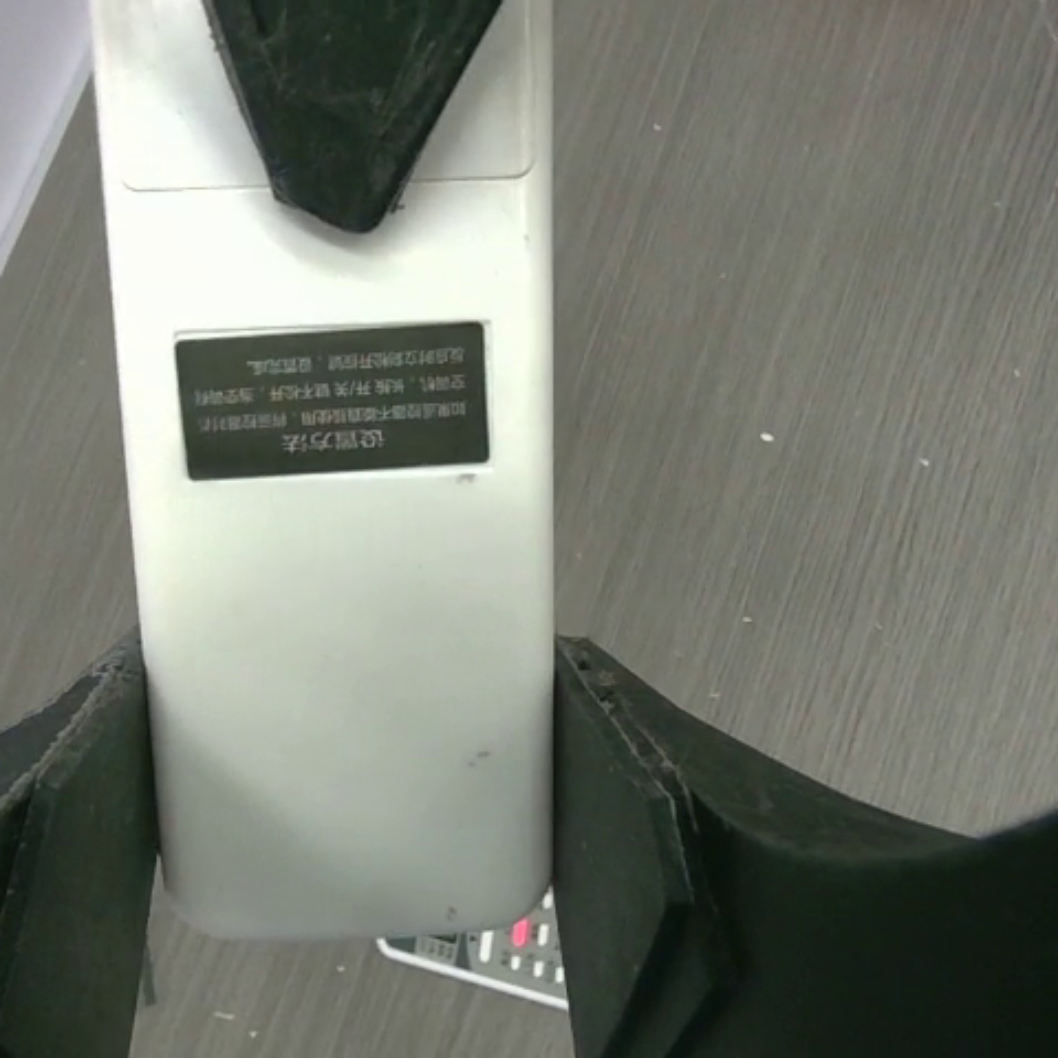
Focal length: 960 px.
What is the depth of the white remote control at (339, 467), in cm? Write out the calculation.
Physical size ~ 5.3 cm
Edges: (127, 470), (550, 466)
Size in pixels = sqrt((550 - 127)**2 + (470 - 466)**2) = 423 px
Depth = focal length * physical size / size in pixels = 960 * 5.3 / 423 = 12.0 cm
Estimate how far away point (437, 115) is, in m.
0.103
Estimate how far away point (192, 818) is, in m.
0.125
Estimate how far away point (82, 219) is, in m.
0.633
